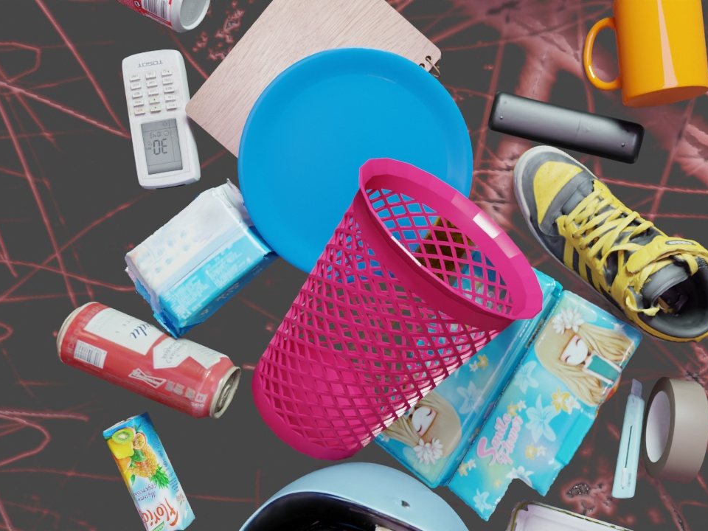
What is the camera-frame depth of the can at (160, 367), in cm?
67.2
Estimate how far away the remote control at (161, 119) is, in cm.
68.7
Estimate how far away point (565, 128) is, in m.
0.66
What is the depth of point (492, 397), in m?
0.62
